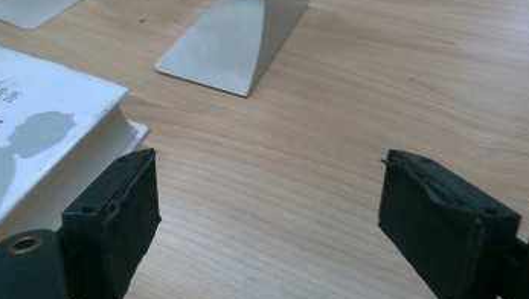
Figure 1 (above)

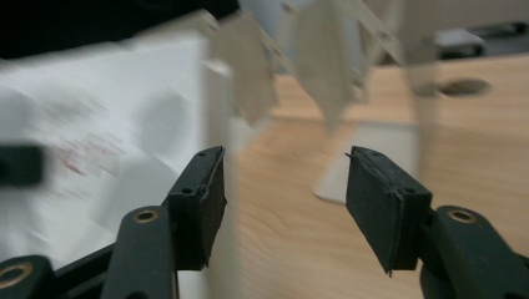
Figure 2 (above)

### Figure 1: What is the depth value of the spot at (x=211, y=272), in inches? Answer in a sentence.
It's 6.4 in away.

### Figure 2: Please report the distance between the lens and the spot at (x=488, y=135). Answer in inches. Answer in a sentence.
The spot at (x=488, y=135) sits about 9.7 in away.

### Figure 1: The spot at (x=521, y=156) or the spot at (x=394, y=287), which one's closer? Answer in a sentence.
It looks like the spot at (x=394, y=287) is nearer.

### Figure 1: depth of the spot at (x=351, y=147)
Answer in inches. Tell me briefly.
Somewhere near 8.2 in.

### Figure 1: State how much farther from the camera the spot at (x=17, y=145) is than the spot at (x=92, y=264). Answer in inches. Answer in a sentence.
It's 3.6 in farther away.

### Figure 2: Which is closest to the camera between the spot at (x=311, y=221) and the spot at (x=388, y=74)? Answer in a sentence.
Pretty sure it's the spot at (x=311, y=221).

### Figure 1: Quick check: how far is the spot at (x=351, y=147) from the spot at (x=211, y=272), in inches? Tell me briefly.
roughly 4.4 in

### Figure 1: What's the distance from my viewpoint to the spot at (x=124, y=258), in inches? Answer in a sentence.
I'd estimate 2.7 in.

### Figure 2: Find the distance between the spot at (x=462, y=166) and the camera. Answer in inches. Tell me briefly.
9.0 in.

